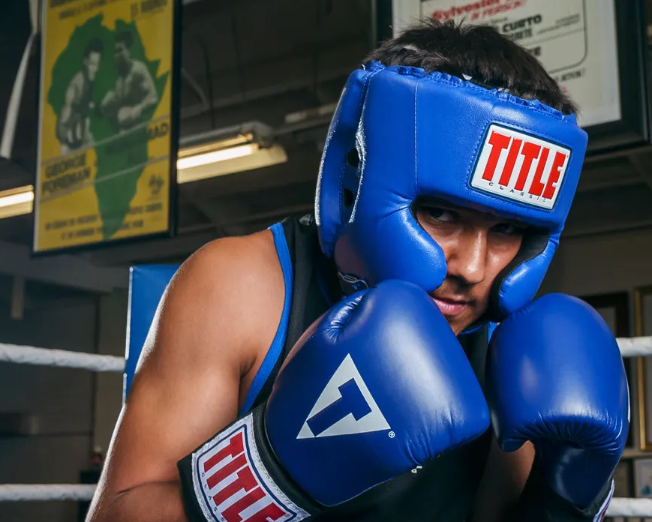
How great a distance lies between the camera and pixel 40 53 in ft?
9.97

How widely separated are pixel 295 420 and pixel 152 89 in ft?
6.76

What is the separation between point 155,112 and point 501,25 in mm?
1061

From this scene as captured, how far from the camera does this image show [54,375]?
7.59m

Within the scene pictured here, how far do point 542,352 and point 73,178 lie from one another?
2.18 metres

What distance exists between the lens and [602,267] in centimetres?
506

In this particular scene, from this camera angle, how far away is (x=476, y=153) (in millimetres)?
889

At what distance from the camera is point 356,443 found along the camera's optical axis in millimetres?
744

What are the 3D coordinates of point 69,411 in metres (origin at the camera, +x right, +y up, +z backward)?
(-2.03, -1.20, -7.43)

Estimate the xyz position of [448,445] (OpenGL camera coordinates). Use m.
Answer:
(0.10, -0.15, -0.76)

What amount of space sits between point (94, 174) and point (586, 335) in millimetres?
2093

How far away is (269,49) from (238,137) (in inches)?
23.5

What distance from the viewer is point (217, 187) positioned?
563cm

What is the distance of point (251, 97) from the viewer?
15.6 ft

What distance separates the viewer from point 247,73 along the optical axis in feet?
15.5

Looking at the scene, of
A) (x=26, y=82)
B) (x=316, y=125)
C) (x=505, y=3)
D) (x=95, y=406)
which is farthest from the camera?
(x=95, y=406)

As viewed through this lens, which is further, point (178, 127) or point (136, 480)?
point (178, 127)

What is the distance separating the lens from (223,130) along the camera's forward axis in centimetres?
414

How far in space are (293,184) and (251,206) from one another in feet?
1.59

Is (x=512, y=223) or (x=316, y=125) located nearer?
(x=512, y=223)

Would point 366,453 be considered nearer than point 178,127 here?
Yes

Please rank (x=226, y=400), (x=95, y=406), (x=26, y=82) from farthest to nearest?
(x=95, y=406)
(x=26, y=82)
(x=226, y=400)

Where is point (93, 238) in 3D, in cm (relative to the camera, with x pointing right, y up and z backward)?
(-66, 6, -271)
